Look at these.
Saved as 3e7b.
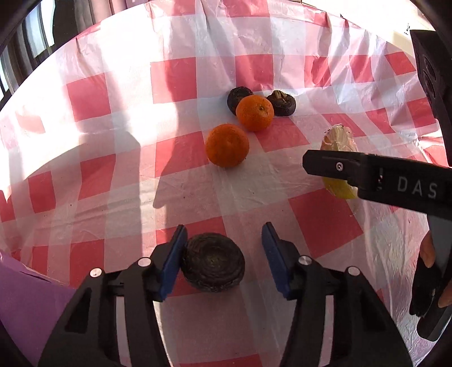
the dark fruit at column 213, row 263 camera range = 0.094 m
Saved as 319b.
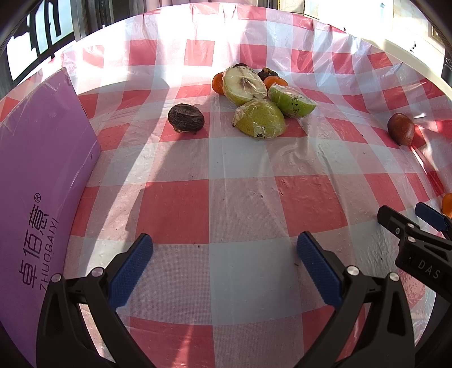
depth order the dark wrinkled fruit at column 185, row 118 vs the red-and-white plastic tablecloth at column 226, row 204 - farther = the dark wrinkled fruit
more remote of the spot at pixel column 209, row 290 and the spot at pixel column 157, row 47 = the spot at pixel column 157, row 47
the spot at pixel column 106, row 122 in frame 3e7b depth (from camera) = 0.166 m
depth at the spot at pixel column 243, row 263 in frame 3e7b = 0.097 m
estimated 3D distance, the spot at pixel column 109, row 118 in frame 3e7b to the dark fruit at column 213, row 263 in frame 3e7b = 0.198 m
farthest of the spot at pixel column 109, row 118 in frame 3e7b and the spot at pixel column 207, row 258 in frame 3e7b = the spot at pixel column 109, row 118 in frame 3e7b
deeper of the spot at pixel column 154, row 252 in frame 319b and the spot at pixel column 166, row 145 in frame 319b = the spot at pixel column 166, row 145 in frame 319b
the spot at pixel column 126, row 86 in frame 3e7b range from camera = 0.150 m
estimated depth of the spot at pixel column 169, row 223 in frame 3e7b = 0.132 m
